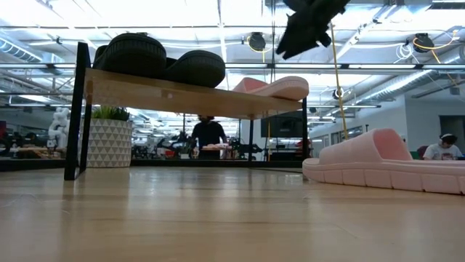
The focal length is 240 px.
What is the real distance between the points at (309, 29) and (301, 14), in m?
0.12
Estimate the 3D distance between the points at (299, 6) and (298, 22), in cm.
4.4
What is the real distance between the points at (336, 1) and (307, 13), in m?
0.08
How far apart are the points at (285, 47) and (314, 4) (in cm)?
9.1
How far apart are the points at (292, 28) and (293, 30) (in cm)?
0.6
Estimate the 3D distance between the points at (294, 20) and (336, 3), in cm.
8.0
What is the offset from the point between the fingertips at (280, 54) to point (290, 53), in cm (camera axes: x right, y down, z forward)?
2.4, -0.5, 0.5
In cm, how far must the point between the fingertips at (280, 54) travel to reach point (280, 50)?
2.5
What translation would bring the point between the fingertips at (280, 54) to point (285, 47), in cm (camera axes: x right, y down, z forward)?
0.5, -0.5, -3.3
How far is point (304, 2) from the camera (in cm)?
39.9
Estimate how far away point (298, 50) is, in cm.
51.9
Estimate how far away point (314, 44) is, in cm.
51.2
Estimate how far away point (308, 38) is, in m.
0.51
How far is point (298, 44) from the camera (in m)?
0.52
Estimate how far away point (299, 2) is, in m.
0.40
